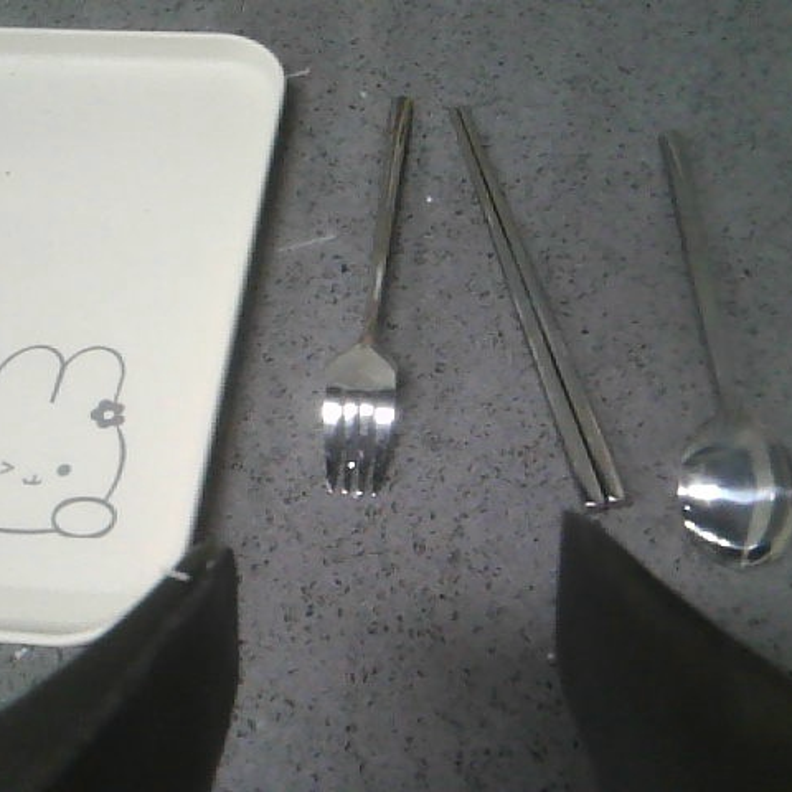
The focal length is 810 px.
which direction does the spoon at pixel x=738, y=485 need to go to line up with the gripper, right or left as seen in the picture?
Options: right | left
left
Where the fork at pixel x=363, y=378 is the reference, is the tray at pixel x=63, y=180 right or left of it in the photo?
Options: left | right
left
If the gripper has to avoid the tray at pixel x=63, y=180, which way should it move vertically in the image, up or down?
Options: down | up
down
